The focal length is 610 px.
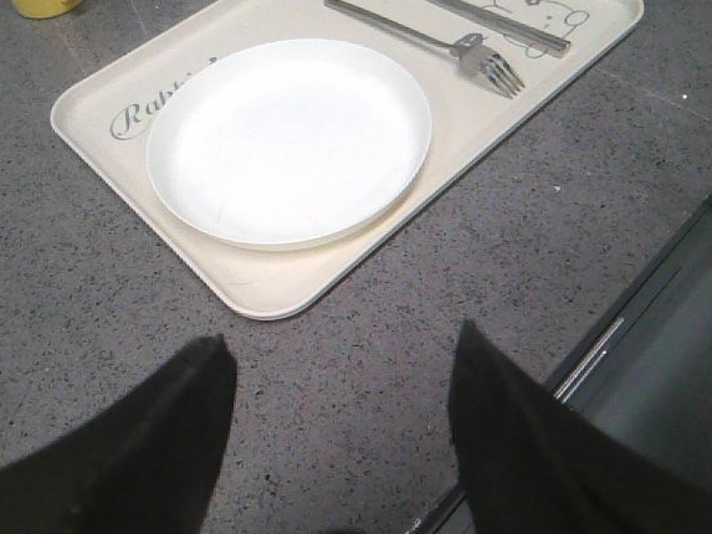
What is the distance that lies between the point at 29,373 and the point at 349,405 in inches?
6.93

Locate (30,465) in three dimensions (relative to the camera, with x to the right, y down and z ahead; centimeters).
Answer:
(-3.8, 2.3, 7.3)

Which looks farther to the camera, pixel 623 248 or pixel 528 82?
pixel 528 82

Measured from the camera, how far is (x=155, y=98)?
0.445 meters

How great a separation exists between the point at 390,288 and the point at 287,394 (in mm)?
81

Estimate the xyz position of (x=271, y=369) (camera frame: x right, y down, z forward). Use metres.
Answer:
(-0.044, 0.053, 0.321)

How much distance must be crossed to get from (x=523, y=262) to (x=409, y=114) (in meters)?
0.126

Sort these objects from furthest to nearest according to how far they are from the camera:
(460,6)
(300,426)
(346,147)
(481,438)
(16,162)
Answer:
(460,6), (16,162), (346,147), (300,426), (481,438)

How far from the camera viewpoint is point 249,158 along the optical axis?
400 millimetres

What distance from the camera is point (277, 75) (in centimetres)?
44.0

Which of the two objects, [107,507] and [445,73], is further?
[445,73]

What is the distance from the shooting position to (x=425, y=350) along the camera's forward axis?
31.9 centimetres

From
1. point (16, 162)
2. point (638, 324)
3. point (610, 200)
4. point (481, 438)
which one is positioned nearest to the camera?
point (481, 438)

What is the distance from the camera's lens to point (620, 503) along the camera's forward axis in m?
0.070

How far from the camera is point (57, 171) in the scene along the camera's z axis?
415 mm

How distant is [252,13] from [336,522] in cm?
39.6

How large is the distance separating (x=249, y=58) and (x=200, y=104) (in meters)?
0.050

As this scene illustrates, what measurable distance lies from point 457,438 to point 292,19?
44.0cm

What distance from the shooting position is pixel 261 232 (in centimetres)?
36.4

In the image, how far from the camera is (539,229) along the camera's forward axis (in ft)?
1.163

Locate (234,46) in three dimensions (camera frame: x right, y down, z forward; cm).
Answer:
(-9.6, -17.3, 47.2)

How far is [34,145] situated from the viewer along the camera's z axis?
432 millimetres

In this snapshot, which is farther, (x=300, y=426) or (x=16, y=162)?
(x=16, y=162)
